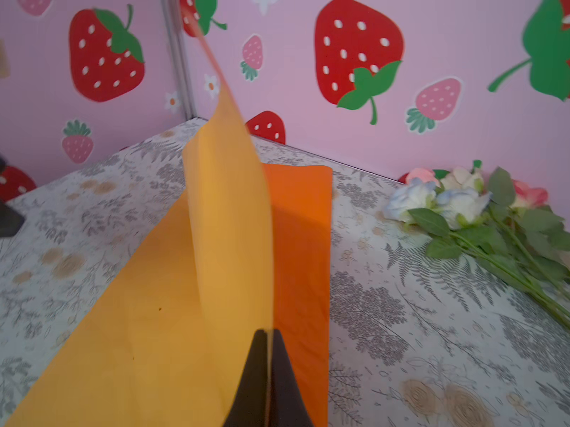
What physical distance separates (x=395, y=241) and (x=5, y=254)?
1.943 feet

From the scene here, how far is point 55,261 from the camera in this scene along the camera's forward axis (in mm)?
326

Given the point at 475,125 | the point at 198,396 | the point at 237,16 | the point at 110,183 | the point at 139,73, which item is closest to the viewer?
the point at 198,396

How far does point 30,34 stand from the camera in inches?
15.95

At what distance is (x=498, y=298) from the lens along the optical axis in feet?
1.09

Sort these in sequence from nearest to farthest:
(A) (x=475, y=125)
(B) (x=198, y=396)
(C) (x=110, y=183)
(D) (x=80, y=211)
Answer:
(B) (x=198, y=396)
(D) (x=80, y=211)
(A) (x=475, y=125)
(C) (x=110, y=183)

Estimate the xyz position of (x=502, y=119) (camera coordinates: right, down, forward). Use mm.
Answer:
(352, -145, 415)

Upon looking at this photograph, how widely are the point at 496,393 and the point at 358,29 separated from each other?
0.53 m

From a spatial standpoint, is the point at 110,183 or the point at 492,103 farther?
the point at 110,183

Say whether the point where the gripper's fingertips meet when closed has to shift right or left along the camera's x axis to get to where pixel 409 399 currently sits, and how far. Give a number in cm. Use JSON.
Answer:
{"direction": "right", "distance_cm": 12.6}

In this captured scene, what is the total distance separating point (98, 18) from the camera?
484 mm

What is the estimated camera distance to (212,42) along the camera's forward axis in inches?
23.85

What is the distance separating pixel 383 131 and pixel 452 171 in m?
0.15

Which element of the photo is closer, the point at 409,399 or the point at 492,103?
the point at 409,399

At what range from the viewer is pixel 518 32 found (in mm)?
359

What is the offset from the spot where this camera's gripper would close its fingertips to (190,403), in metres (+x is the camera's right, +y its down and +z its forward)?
(-0.083, 0.121, 0.131)

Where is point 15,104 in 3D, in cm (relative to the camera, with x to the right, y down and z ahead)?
(-51.8, -19.5, 41.9)

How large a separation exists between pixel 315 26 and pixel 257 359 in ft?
1.86

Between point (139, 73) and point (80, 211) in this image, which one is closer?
point (80, 211)

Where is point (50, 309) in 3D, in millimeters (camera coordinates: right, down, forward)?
(-290, 111, 278)

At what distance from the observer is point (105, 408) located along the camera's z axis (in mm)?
217

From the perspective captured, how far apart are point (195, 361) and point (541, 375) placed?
35.7cm

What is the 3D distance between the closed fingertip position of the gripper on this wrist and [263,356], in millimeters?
18

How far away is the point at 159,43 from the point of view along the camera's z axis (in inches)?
24.18

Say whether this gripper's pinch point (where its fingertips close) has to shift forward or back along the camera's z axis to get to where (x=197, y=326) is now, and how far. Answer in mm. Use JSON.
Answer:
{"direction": "forward", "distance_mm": 182}

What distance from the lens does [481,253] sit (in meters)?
0.36

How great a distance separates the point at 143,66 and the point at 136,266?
1.751 feet
